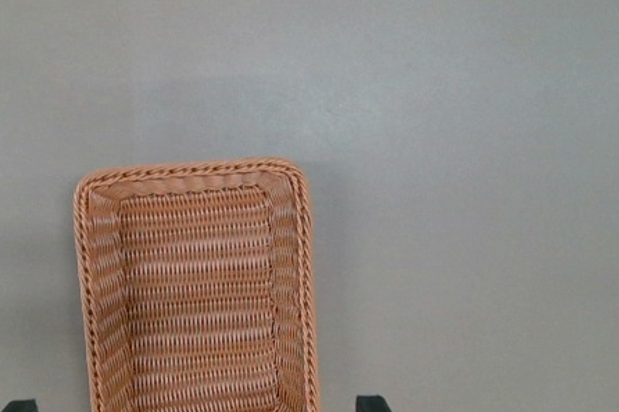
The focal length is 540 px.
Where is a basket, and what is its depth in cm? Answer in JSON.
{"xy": [194, 250], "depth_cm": 62.0}
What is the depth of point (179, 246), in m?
0.619
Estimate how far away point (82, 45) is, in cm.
59.9
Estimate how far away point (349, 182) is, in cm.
61.9
